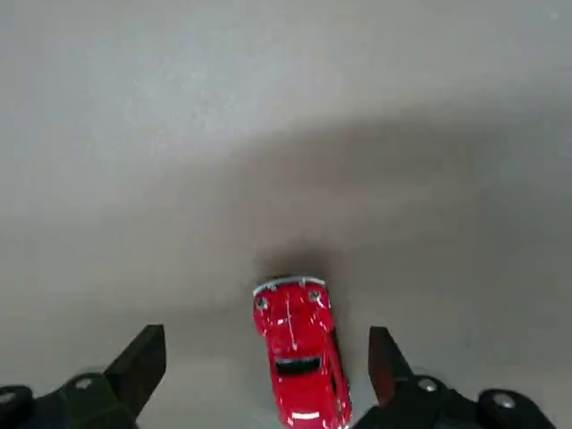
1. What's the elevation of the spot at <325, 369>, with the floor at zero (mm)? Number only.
29
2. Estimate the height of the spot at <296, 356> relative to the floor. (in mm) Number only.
29
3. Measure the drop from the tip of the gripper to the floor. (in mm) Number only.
57
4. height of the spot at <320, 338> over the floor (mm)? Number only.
24
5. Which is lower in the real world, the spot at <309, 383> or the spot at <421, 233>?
spot at <421, 233>
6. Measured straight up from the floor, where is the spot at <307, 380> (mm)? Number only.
34
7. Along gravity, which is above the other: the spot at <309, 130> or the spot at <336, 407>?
spot at <336, 407>
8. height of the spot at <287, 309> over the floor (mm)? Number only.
20
